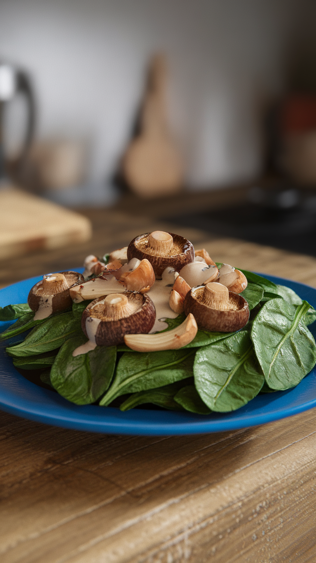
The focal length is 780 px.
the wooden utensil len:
357 mm.
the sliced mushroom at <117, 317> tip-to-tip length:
49 mm.
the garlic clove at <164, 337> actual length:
46 mm.
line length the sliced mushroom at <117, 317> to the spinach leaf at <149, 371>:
41 mm.
